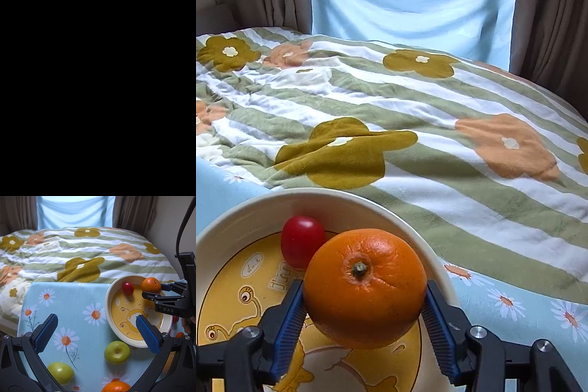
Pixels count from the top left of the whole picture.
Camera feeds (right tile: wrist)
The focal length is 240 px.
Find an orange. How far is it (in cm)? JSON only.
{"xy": [365, 288], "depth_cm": 9.1}
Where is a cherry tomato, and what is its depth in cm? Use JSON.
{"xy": [302, 241], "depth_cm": 15.4}
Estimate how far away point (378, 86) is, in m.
0.627
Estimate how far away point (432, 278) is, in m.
0.130
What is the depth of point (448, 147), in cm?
45.6
